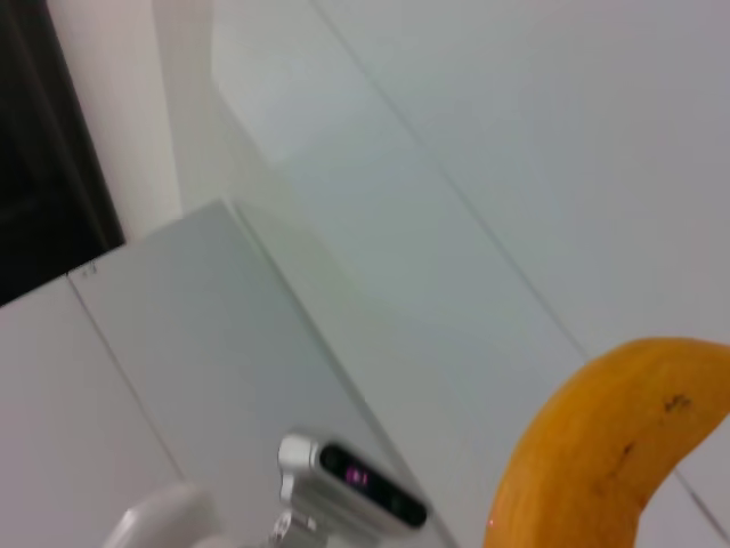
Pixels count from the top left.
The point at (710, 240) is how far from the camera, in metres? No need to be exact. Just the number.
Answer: 0.45
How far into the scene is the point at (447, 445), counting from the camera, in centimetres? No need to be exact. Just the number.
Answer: 106
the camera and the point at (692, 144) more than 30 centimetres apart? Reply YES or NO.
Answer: YES.
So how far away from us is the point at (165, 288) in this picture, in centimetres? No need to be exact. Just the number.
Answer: 150
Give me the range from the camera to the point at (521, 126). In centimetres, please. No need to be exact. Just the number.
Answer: 55
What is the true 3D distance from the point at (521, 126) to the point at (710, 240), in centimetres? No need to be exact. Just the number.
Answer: 17
